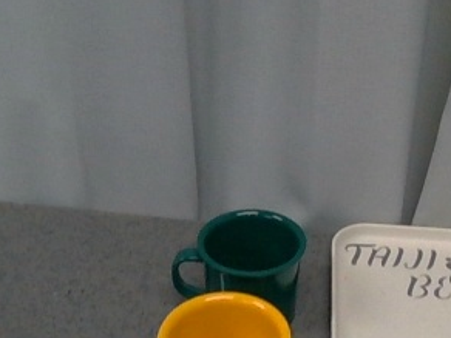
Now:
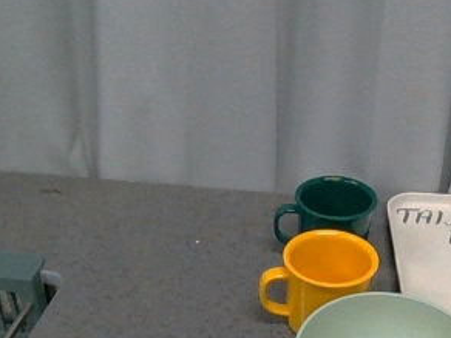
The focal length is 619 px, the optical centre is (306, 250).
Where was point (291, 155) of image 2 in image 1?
[216, 173]
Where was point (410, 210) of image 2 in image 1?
[362, 247]
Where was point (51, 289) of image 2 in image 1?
out of view
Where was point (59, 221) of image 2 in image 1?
out of view
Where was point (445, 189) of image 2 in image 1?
[409, 218]
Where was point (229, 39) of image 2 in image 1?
[123, 27]
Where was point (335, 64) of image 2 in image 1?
[264, 61]
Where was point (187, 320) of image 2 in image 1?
out of view
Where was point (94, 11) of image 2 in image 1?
out of view
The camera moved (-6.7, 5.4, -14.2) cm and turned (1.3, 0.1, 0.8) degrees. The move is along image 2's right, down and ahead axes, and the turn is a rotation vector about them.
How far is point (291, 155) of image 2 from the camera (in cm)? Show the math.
Match in image 1: (216, 173)
Lens distortion: small
Without the rotation = (216, 173) rotated by (-1.3, -0.1, -0.8) degrees = (214, 188)
Parallax in x = 214 - 291 = -77 px
Pixels from centre = 214 - 306 = -92 px
Depth = (focal length * move right - pixels from centre * move ahead) / parallax = (619 * (-6.7) - (-92) * (-14.2)) / (-77) = (-4147.3 - 1306.4) / (-77) = -5453.7 / (-77) = 70.8 cm
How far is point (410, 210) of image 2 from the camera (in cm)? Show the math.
Match in image 1: (362, 247)
Lens distortion: small
Without the rotation = (362, 247) rotated by (-1.3, -0.1, -0.8) degrees = (361, 260)
Parallax in y = 260 - 210 = 50 px
Pixels from centre = 260 - 250 = 10 px
Depth = (focal length * move down - pixels from centre * move ahead) / parallax = (619 * 5.4 - 10 * (-14.2)) / 50 = (3342.6 - (-142)) / 50 = 3484.6 / 50 = 69.7 cm
